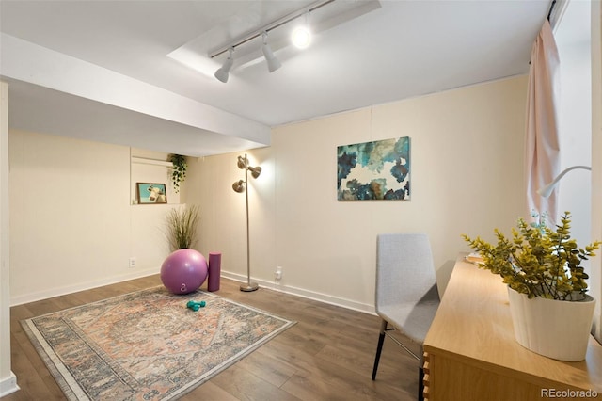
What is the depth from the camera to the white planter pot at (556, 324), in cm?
72.2
